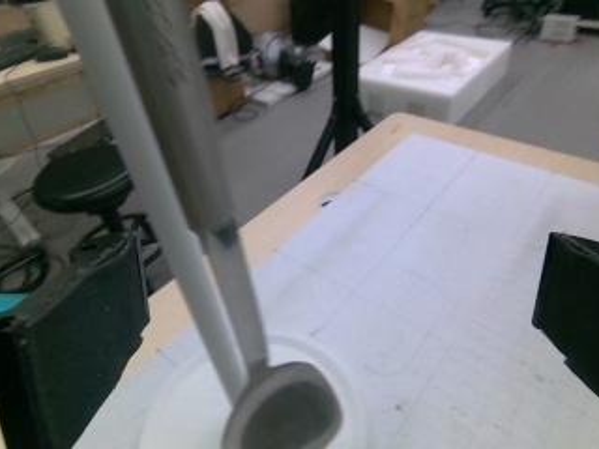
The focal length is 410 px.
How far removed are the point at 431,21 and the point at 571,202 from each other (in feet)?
10.890

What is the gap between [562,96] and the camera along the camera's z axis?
7.379ft

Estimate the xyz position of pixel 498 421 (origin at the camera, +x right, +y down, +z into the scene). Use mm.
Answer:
(183, 181, 370)

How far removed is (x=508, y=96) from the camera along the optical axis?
229.6 cm

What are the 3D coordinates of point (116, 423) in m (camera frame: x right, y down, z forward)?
(-0.174, 0.190, 0.383)

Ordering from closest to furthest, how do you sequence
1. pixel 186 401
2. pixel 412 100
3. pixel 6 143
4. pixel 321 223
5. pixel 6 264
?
pixel 186 401, pixel 321 223, pixel 6 264, pixel 6 143, pixel 412 100

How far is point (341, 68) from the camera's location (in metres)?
1.489

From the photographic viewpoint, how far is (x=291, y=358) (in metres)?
0.424

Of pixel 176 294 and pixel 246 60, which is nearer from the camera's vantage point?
pixel 176 294

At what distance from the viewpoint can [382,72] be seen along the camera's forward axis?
2.151 meters

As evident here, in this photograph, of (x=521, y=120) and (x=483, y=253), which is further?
(x=521, y=120)

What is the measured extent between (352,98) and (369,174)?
0.966 metres

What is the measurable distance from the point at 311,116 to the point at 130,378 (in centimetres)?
196.3

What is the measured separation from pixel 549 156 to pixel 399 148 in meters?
0.260

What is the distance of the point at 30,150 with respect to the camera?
2.110 m

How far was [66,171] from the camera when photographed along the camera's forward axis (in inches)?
45.78

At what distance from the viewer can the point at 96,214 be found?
1.185 m
